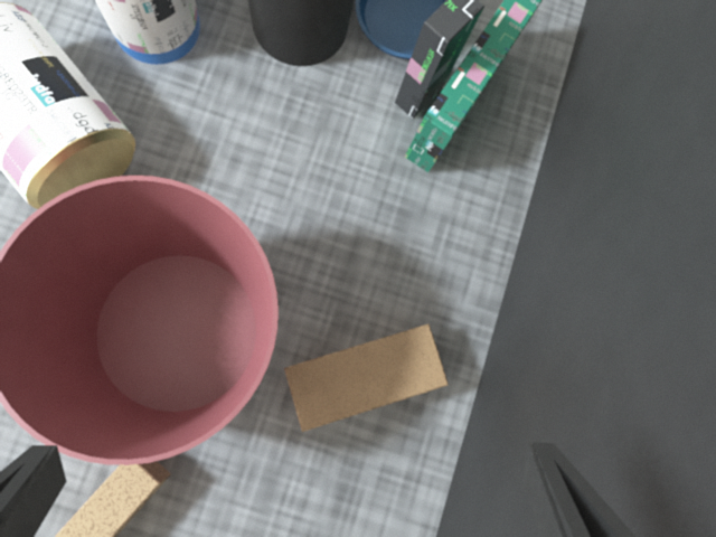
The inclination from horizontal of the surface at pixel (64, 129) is 13°.
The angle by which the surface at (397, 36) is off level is 0°.
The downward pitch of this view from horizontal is 79°.
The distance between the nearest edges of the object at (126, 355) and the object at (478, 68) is 134 mm.
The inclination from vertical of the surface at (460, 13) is 90°.
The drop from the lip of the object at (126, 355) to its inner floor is 117 mm.
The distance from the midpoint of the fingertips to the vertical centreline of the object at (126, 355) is 87 mm.
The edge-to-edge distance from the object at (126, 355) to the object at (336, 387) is 16 mm.
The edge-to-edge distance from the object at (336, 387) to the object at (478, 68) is 111 mm.
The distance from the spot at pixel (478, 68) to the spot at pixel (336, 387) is 216 mm.
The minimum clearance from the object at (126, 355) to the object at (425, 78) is 154 mm.
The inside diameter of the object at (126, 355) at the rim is 132 mm.
